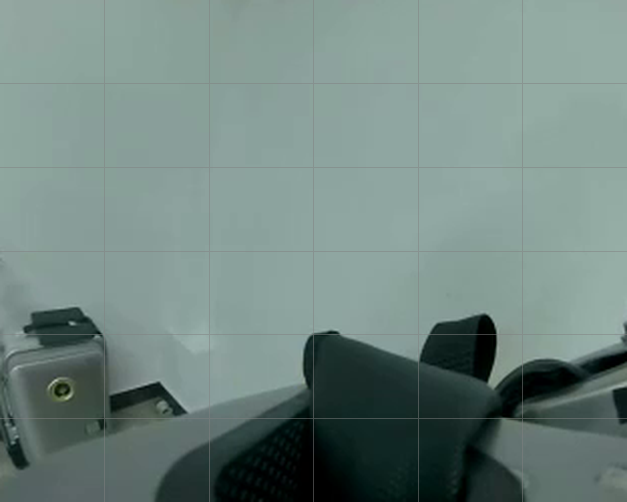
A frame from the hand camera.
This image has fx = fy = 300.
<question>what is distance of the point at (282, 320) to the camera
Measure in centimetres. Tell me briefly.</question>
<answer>Estimated at 104.6 cm.</answer>
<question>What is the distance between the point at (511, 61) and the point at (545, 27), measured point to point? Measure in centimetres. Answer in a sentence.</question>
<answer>The distance is about 14.0 cm.</answer>
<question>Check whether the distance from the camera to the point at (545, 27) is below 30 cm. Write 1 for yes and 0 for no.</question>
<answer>0</answer>
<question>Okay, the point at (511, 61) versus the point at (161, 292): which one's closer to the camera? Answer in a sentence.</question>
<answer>I'd say the point at (511, 61).</answer>
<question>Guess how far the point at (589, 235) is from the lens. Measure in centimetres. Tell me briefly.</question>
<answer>Close to 53.0 cm.</answer>
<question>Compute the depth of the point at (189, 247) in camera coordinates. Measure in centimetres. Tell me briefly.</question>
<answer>129.6 cm from the camera.</answer>
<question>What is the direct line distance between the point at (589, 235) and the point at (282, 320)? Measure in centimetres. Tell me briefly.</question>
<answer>Approximately 93.6 cm.</answer>
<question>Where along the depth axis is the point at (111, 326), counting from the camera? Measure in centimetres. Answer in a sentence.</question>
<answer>The depth is 111.0 cm.</answer>
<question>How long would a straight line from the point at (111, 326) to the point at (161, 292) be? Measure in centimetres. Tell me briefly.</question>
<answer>roughly 25.1 cm</answer>
